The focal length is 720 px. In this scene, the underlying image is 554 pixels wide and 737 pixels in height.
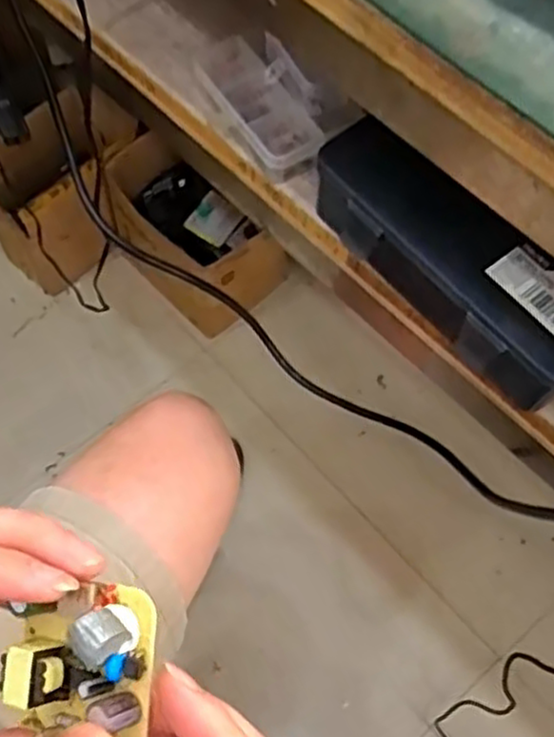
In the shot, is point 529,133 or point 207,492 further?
point 207,492

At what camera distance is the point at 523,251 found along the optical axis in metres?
0.39

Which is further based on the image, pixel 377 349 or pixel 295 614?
pixel 377 349

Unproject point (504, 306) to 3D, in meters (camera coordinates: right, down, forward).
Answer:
(0.114, -0.029, 0.377)

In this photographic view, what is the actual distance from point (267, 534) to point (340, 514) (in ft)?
0.34

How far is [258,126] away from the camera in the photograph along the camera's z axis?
45.6 centimetres

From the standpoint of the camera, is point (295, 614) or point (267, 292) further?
point (267, 292)

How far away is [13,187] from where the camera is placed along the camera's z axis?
1.08 metres

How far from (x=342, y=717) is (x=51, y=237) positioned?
0.76 m

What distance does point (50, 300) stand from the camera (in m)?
1.14

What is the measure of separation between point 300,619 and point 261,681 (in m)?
0.10

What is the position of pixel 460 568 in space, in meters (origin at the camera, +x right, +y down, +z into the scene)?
(0.239, 0.263, 0.928)

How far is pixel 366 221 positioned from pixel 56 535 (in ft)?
0.84

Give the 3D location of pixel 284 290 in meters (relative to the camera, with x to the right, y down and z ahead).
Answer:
(0.009, -0.117, 1.156)

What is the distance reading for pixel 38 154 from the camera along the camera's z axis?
1.06m

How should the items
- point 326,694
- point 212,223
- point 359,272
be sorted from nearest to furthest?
point 359,272 < point 326,694 < point 212,223

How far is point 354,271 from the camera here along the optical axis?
0.44 meters

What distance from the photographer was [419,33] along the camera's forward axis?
302mm

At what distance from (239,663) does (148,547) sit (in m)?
0.53

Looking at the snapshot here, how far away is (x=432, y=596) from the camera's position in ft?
3.01

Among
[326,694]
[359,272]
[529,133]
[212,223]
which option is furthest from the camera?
[212,223]

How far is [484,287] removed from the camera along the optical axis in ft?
1.25

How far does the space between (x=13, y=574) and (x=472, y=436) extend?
0.89 metres
